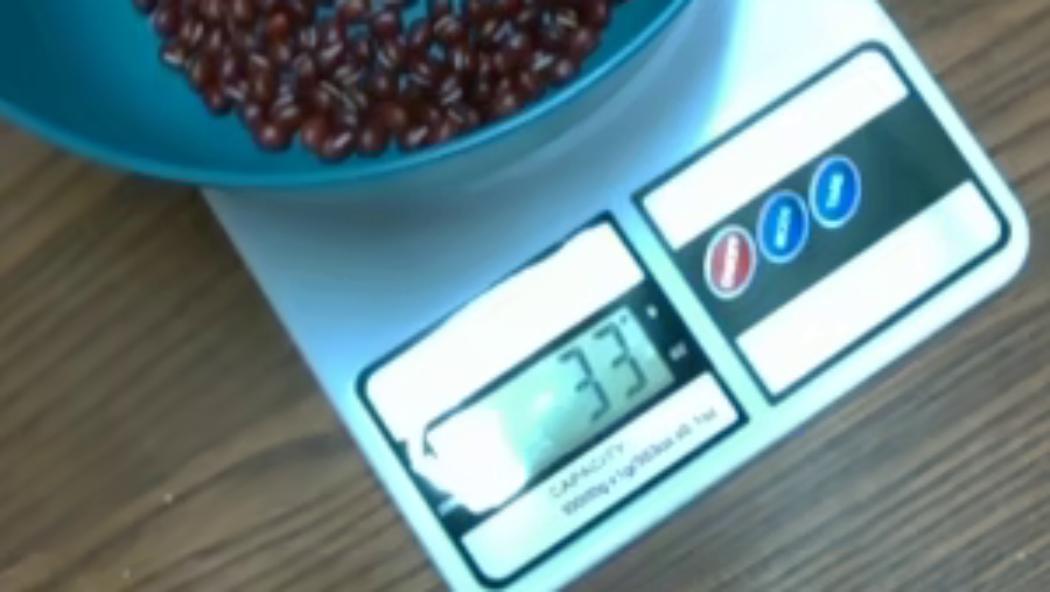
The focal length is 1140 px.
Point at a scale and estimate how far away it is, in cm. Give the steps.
Position in the image: (575, 317)
Endpoints: (344, 417), (914, 54)
Size in the image = √((914 − 344)² + (417 − 54)²) = 676 px
True size ≈ 15.1 cm
Distance from the camera = focal length × true size ÷ size in the image = 1140 × 15.1 ÷ 676 = 25.5 cm
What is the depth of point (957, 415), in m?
0.262
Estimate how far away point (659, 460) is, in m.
0.247
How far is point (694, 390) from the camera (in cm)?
24.9
